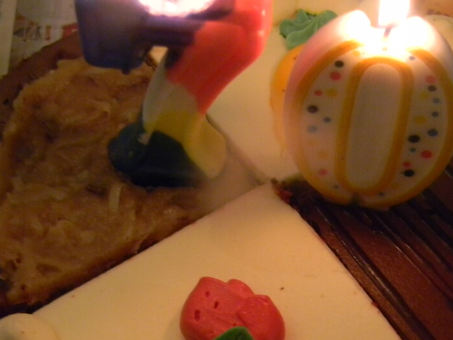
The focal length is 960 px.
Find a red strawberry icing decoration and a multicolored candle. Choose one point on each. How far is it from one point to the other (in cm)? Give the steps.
Red strawberry icing decoration: at (231, 313), depth ≈ 26.7 cm
Multicolored candle: at (193, 57), depth ≈ 27.5 cm
Gap across the image ≈ 7.3 cm
Depth gap = 27.5 − 26.7 = 0.8 cm
Distance = √(gap across the image² + depth gap²) = √(7.3² + 0.8²) = 7.3 cm
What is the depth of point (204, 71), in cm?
27.9
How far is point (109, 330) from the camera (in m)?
0.274
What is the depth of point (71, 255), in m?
0.292
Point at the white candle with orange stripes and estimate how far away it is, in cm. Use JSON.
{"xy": [375, 105], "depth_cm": 27.4}
